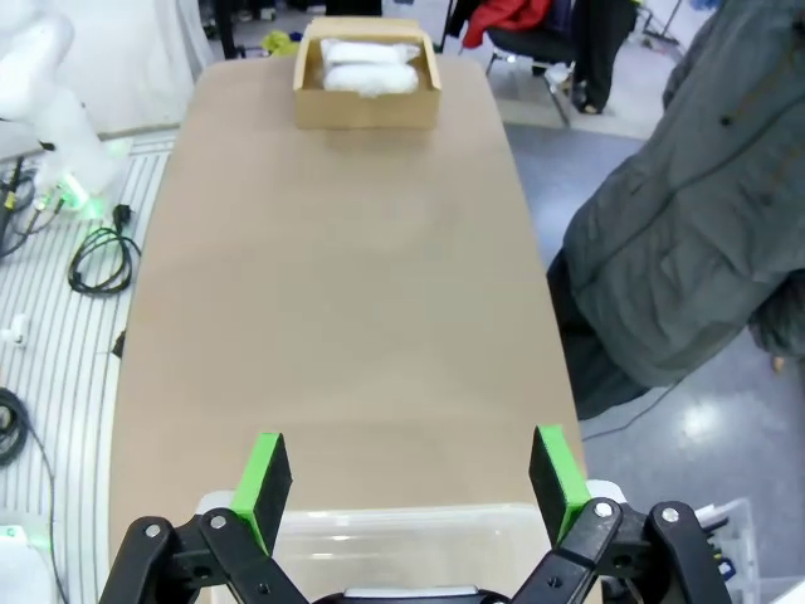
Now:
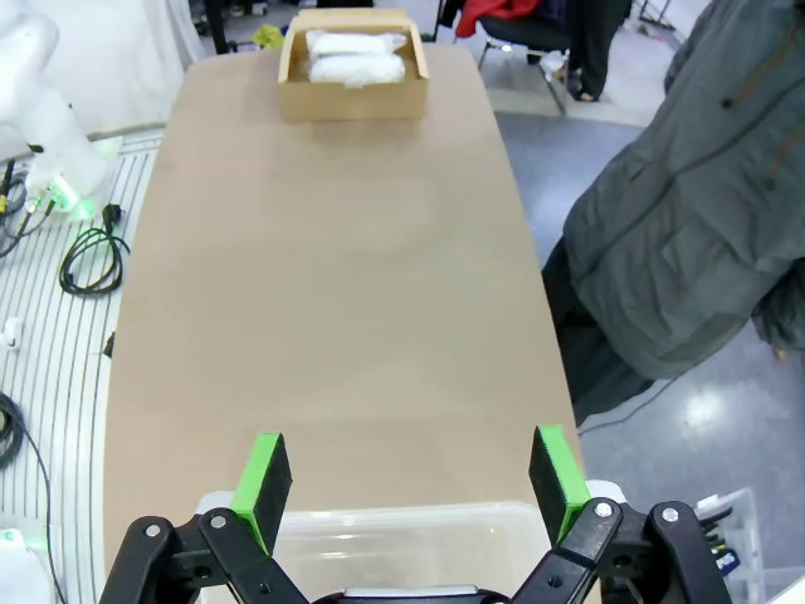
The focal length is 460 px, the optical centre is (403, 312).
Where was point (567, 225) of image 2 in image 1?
[568, 236]
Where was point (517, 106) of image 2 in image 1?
[522, 117]
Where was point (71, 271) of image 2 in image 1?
[79, 269]
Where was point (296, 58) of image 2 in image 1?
[310, 66]
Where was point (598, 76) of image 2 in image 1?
[602, 89]
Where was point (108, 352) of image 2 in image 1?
[117, 352]
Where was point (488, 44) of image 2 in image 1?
[495, 55]
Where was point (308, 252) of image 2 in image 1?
[320, 257]
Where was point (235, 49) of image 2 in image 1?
[243, 54]
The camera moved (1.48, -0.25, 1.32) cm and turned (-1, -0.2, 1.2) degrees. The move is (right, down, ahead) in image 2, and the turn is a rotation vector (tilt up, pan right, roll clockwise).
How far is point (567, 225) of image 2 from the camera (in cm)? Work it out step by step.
In image 1: (568, 236)
Lens distortion: too large to triangulate
Depth by eye ~ 77.1 cm
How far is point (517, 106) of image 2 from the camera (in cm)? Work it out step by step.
In image 1: (522, 117)
Lens distortion: too large to triangulate
Depth by eye ~ 214.9 cm
